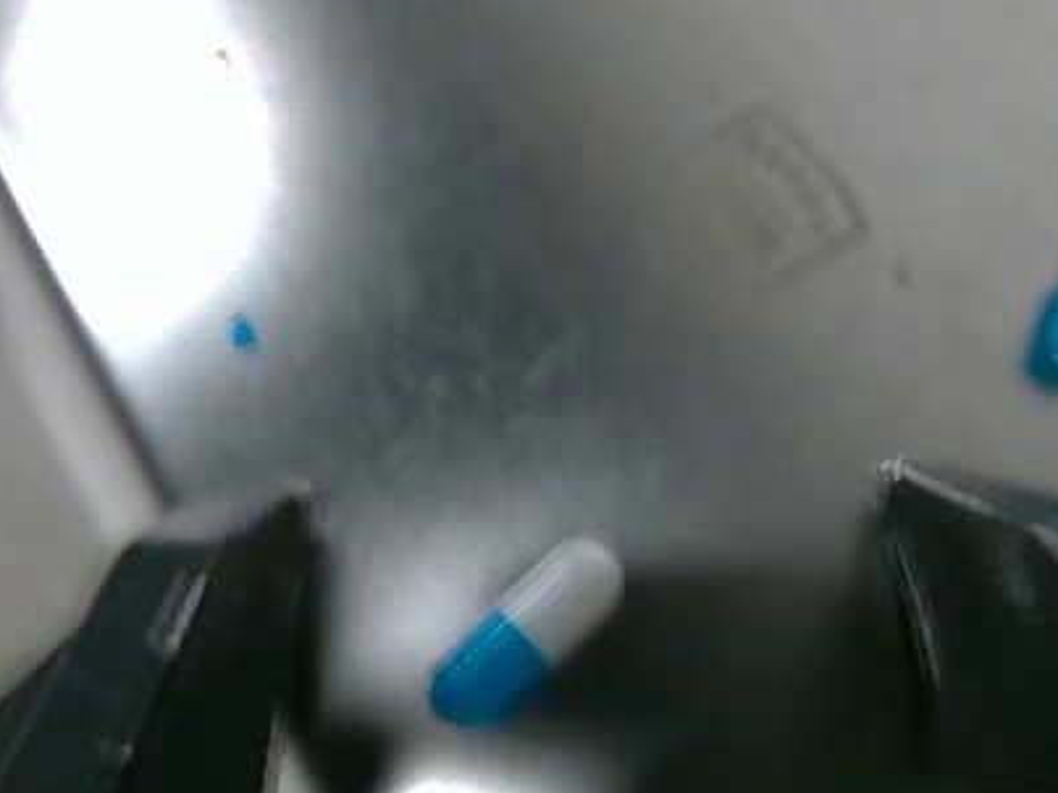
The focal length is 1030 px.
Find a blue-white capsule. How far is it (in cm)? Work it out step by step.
Position in the image: (526, 631)
Opposite edges: (444, 718), (611, 551)
Span in the image = √((611 − 444)² + (718 − 551)²) = 236 px
Actual span ≈ 2.3 cm
Distance = focal length × actual span ÷ span in the image = 1030 × 2.3 ÷ 236 = 10.0 cm
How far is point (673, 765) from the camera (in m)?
0.097
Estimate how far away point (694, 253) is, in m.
0.113
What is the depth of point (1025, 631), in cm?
7.6
